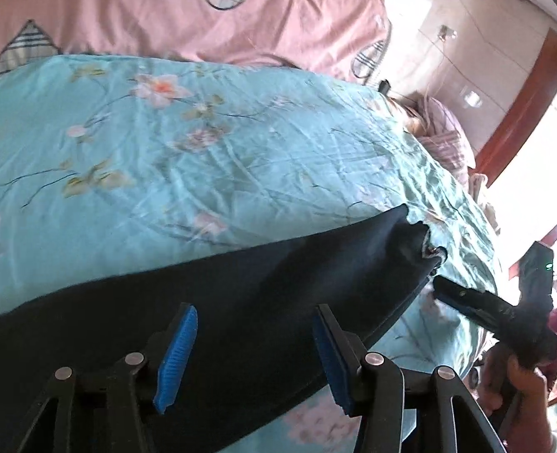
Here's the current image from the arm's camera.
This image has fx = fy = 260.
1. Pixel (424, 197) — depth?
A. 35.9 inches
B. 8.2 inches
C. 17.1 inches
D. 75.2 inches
C. 17.1 inches
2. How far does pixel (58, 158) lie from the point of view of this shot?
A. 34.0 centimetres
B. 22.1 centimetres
B. 22.1 centimetres
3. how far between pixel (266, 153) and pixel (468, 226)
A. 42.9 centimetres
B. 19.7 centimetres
A. 42.9 centimetres
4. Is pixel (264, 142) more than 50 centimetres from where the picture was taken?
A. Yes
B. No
B. No
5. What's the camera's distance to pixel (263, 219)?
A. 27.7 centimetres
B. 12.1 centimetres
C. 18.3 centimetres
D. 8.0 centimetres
A. 27.7 centimetres
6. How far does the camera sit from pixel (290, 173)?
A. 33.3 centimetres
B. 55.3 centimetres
A. 33.3 centimetres
